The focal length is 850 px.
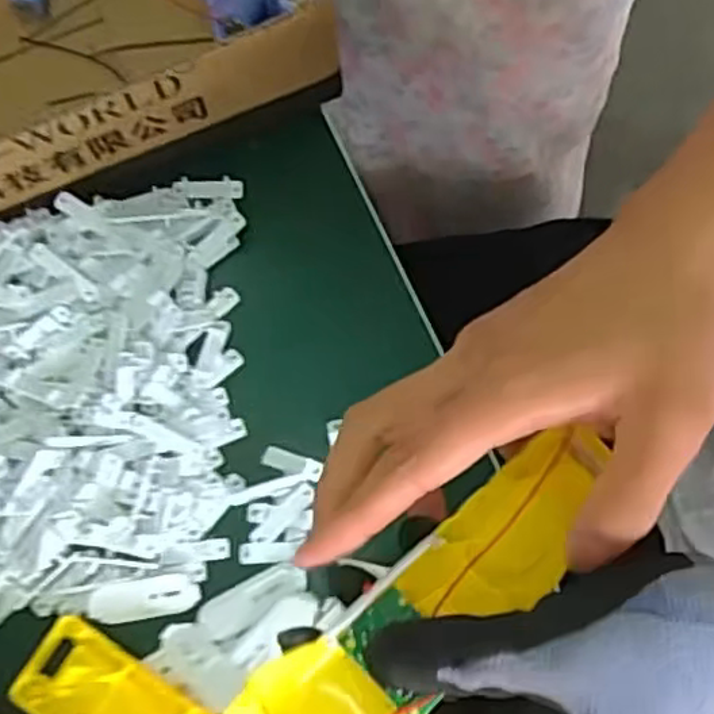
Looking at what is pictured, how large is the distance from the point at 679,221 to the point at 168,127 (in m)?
0.26

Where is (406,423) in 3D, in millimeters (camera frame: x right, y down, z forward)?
(17, 23, 288)

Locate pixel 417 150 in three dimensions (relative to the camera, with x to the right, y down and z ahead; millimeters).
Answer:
(50, -165, 697)

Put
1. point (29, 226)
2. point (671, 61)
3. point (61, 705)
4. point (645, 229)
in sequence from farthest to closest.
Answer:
1. point (671, 61)
2. point (29, 226)
3. point (61, 705)
4. point (645, 229)

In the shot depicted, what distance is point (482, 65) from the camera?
56.4cm

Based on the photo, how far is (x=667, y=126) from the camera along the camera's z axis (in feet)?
4.35

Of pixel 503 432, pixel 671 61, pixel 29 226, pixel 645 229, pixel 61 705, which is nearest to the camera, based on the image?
pixel 503 432

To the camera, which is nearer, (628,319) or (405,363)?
(628,319)

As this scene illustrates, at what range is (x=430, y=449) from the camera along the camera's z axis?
10.18 inches

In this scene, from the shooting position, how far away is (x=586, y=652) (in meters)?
0.23

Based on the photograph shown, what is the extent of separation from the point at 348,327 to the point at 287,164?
0.10m

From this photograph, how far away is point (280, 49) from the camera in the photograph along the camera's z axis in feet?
1.37

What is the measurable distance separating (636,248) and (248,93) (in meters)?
0.23

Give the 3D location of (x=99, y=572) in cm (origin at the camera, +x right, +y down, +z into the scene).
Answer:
(-11.7, 10.0, 39.8)

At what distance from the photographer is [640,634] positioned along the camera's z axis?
230 millimetres

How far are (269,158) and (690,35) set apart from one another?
1067 mm

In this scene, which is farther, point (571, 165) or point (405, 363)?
point (571, 165)

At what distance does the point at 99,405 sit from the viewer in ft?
1.36

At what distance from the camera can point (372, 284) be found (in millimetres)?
465

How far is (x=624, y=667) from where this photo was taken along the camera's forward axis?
0.754 ft

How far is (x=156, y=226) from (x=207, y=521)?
0.15m

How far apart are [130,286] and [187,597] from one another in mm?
153

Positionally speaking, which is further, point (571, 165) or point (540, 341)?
point (571, 165)
